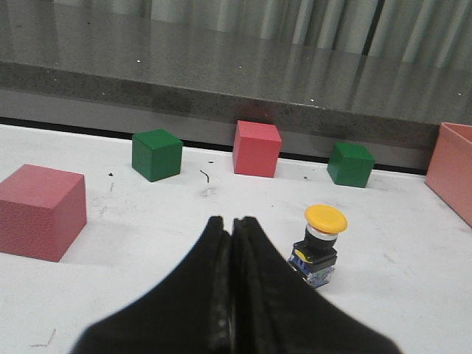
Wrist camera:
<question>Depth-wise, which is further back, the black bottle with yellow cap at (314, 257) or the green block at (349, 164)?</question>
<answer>Farther: the green block</answer>
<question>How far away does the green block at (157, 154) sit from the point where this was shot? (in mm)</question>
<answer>I'd say 457 mm.</answer>
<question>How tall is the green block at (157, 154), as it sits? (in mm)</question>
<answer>It stands 50 mm high.</answer>
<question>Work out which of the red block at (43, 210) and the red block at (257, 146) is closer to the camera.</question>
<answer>Looks like the red block at (43, 210).</answer>
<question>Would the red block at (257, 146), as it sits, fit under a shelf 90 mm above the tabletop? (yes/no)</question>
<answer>Yes</answer>
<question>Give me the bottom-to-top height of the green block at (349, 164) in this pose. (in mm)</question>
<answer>It's 50 mm tall.</answer>
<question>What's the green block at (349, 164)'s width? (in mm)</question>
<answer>Around 65 mm across.</answer>
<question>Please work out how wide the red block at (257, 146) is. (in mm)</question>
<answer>Approximately 64 mm.</answer>
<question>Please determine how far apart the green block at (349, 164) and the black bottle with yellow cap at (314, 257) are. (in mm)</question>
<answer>The distance is about 235 mm.</answer>
